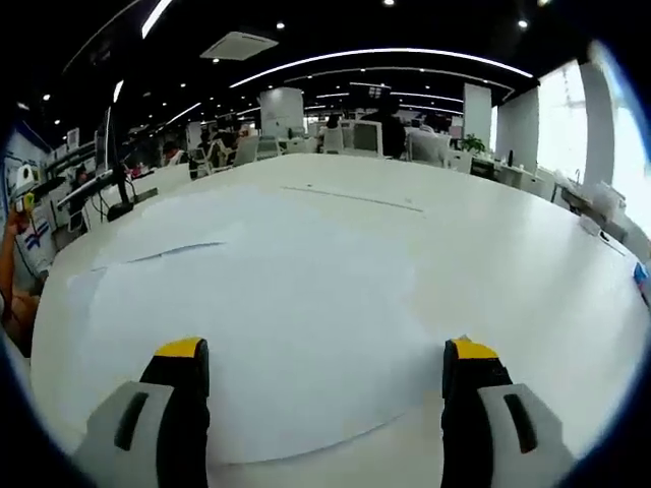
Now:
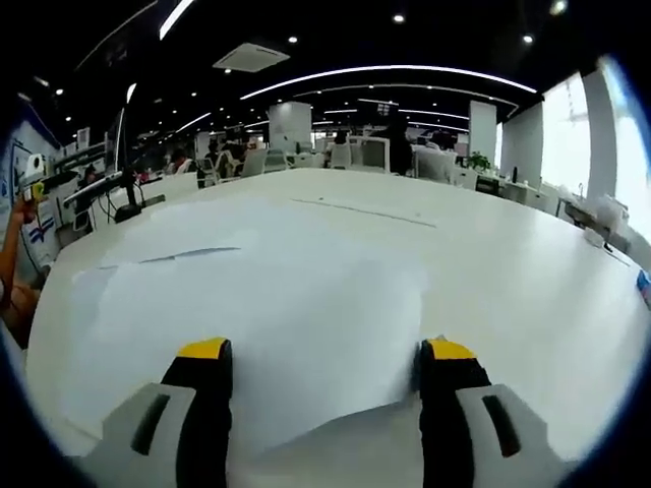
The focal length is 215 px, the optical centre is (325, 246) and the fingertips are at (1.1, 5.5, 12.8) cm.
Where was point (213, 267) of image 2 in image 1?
[202, 263]
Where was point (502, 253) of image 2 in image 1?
[498, 241]
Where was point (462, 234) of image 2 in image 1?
[454, 219]
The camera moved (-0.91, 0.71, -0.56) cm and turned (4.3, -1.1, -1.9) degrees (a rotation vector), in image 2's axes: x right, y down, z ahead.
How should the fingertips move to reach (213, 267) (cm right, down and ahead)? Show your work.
In image 1: (202, 263)
Lens distortion: too large to triangulate
Depth by eye: about 20.1 cm
Right of the camera: about -11.7 cm
Down from the camera: about 2.2 cm
From the fingertips = (right, down, depth) - fingertips = (-11.7, 2.2, 20.1) - (1.1, 5.5, 12.8) = (-12.8, -3.3, 7.3) cm
If I closed now, would that point be between the fingertips? no
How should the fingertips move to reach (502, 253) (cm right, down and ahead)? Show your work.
In image 1: (498, 241)
Lens distortion: too large to triangulate
Depth by eye: about 22.4 cm
Right of the camera: about 24.8 cm
Down from the camera: about 1.0 cm
From the fingertips = (right, down, depth) - fingertips = (24.8, 1.0, 22.4) - (1.1, 5.5, 12.8) = (23.7, -4.5, 9.6) cm
If I closed now, would that point be between the fingertips? no
